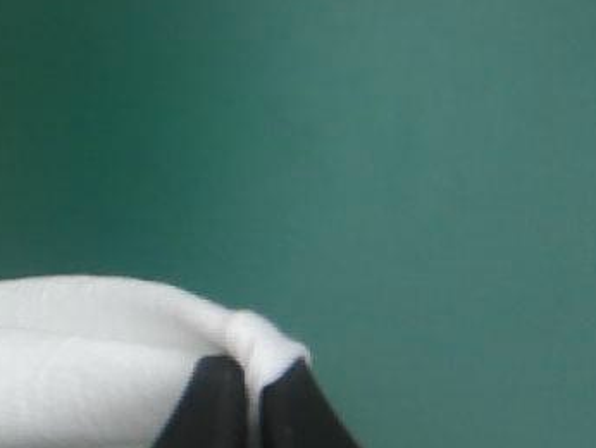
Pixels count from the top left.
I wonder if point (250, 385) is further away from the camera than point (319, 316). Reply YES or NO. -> NO
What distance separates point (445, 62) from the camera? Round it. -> 52 cm
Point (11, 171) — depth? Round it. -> 51 cm
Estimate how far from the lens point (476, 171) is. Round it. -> 49 cm
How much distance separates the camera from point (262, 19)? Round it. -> 54 cm
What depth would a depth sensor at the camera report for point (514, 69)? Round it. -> 51 cm
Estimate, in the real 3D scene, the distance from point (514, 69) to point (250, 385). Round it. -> 44 cm
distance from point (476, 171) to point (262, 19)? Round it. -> 16 cm
